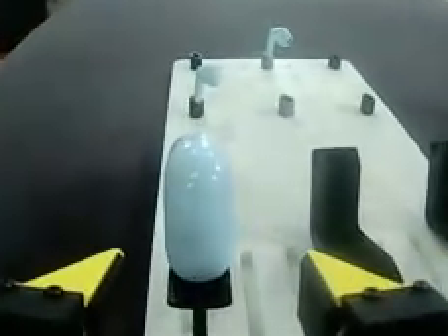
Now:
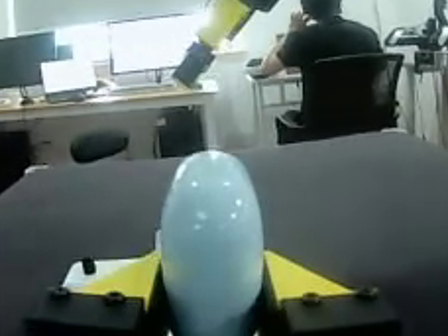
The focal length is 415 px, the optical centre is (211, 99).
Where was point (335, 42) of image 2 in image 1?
out of view
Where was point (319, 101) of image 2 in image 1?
out of view
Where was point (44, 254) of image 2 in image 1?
[130, 57]
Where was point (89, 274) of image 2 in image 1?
[191, 71]
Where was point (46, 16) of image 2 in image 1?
out of view
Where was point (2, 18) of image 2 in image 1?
out of view
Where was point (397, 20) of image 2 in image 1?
out of view
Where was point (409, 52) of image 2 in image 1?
out of view
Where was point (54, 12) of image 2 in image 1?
out of view
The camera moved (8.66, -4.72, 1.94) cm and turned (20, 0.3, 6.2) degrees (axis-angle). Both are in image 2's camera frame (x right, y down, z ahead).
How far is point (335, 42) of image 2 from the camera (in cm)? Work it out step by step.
Same point in image 1: out of view, so can't triangulate
Estimated depth ≈ 173.5 cm
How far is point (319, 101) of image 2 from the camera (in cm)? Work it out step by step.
Same point in image 1: out of view, so can't triangulate
Estimated depth ≈ 171.5 cm
